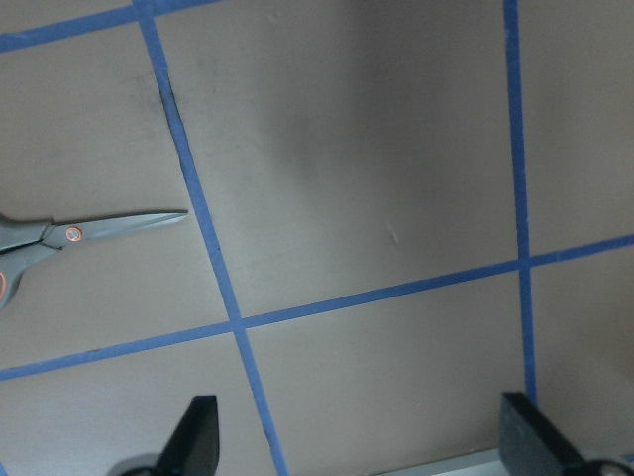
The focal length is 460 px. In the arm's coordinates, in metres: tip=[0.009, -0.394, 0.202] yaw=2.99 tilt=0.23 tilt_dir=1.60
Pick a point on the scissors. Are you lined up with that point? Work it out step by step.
Scissors: at (27, 242)
Going straight down, the gripper lands at: (324, 229)
Error right in the image ≈ -0.217 m
Error up in the image ≈ -0.002 m
Image right, in the arm's axes = (cos(yaw), sin(yaw)) = (cos(2.99), sin(2.99)) = (-0.989, 0.151)
Image up, in the arm's axes = (-sin(yaw), cos(yaw)) = (-0.151, -0.989)
Move = error right * image right + error up * image up = -0.217 * (-0.989, 0.151) + (-0.002) * (-0.151, -0.989) = (0.215, -0.031) m
New position = tip + move = (0.009, -0.394) + (0.215, -0.031) = (0.224, -0.425) m
Distance to move = sqrt(0.215^2 + (-0.031)^2) = 0.217 m
Lined up (within 0.02 m)? 0.217 >= 0.02, so no
